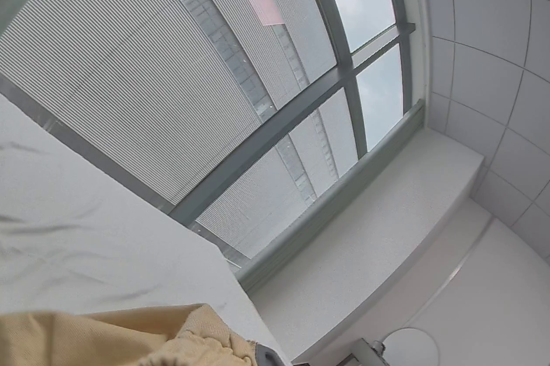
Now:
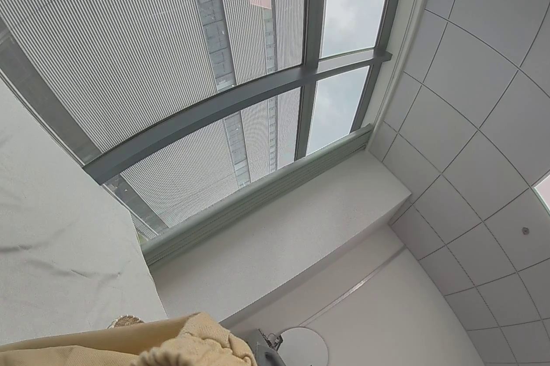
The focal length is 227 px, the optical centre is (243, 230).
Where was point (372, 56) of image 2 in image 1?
[397, 33]
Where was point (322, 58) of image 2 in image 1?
[353, 52]
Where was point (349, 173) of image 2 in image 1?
[415, 155]
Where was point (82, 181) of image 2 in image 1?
[171, 226]
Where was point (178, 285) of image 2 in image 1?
[274, 309]
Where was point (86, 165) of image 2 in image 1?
[169, 213]
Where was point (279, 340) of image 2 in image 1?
[382, 346]
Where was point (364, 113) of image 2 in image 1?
[410, 91]
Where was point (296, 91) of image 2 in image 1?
[340, 92]
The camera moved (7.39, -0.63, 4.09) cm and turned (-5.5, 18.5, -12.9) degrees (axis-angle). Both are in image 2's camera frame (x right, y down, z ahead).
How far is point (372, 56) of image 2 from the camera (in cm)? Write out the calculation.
Match in image 1: (397, 33)
Lens distortion: too large to triangulate
Depth ≈ 147.5 cm
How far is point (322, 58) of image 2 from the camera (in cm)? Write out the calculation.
Match in image 1: (353, 52)
Lens distortion: too large to triangulate
Depth ≈ 144.3 cm
